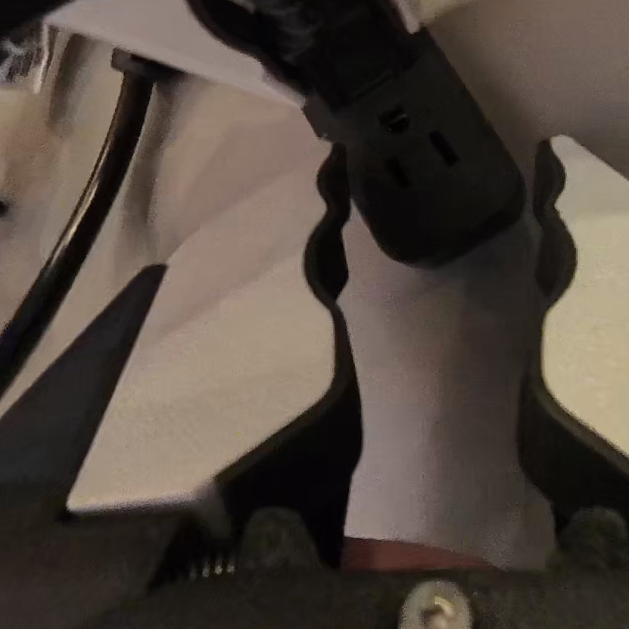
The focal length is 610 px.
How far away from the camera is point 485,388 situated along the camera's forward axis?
158 millimetres

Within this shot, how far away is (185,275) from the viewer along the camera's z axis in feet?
0.312

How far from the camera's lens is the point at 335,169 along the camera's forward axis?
113 mm

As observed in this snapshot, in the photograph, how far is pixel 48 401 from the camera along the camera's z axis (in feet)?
0.271

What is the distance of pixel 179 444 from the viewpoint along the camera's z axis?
0.245 ft

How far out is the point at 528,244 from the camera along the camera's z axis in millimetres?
153
